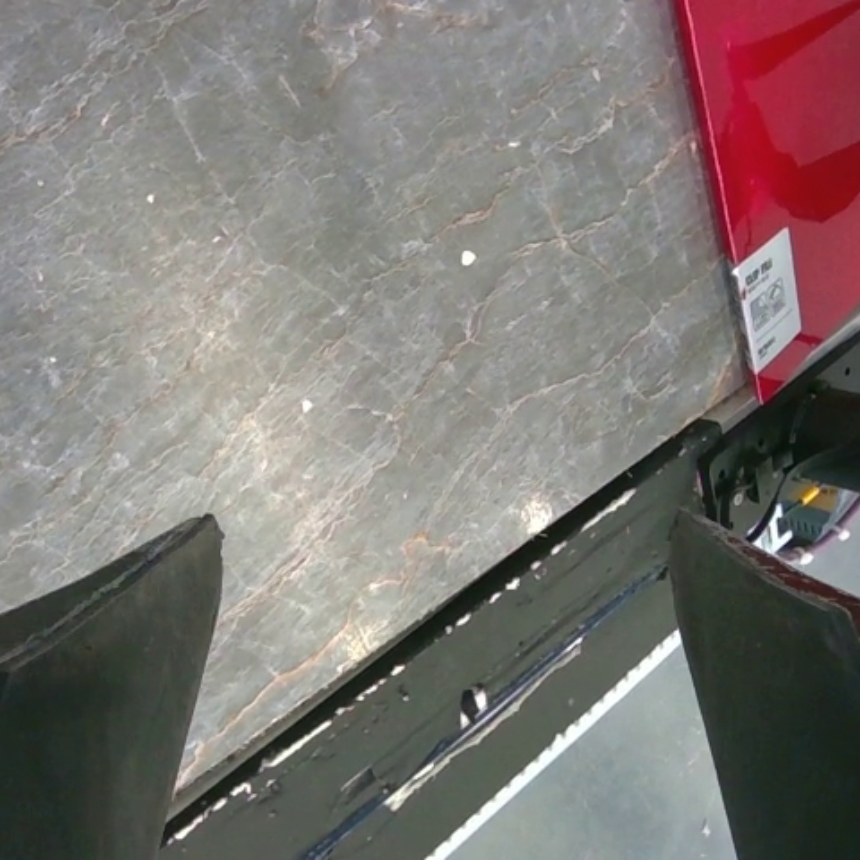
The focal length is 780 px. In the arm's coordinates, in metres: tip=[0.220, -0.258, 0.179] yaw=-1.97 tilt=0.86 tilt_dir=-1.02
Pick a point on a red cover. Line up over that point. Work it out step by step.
Red cover: pixel (808, 67)
Spot straight below the gripper: (189, 400)
Error right in the picture ≈ 0.360 m
Error up in the picture ≈ 0.161 m
Picture right, in the arm's axes = (cos(yaw), sin(yaw)) = (cos(-1.97), sin(-1.97)) = (-0.389, -0.921)
Picture up, in the arm's axes = (-sin(yaw), cos(yaw)) = (0.921, -0.389)
Move = error right × picture right + error up × picture up = 0.360 × (-0.389, -0.921) + 0.161 × (0.921, -0.389) = (0.008, -0.394) m
New position = tip + move = (0.220, -0.258) + (0.008, -0.394) = (0.228, -0.652) m
Distance to move = √(0.008² + (-0.394)²) = 0.394 m
Lined up before the move (within 0.02 m)? 0.394 ≥ 0.02, so no
